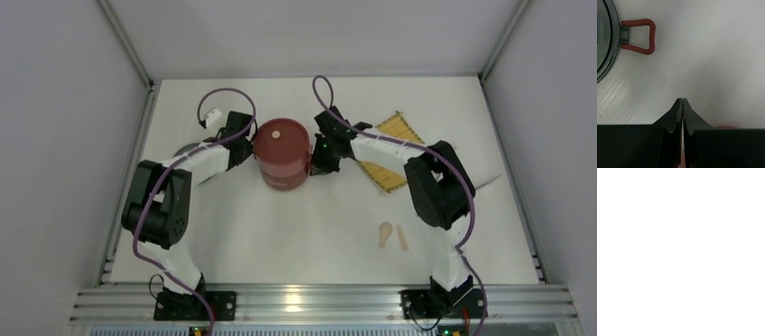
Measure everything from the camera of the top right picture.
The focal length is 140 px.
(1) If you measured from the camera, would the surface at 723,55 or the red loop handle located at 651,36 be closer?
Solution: The red loop handle located at 651,36.
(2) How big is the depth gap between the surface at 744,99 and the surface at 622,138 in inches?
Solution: 7 inches.
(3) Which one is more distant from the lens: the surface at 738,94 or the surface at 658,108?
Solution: The surface at 738,94.
